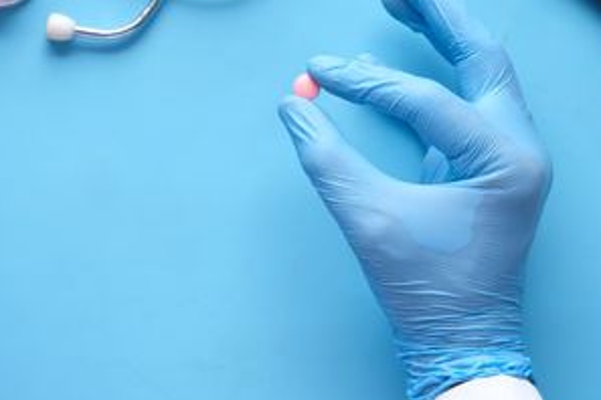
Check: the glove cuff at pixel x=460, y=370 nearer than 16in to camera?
Nope

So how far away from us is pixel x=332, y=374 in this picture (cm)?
66.9cm

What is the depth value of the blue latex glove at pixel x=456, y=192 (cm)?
62.9cm

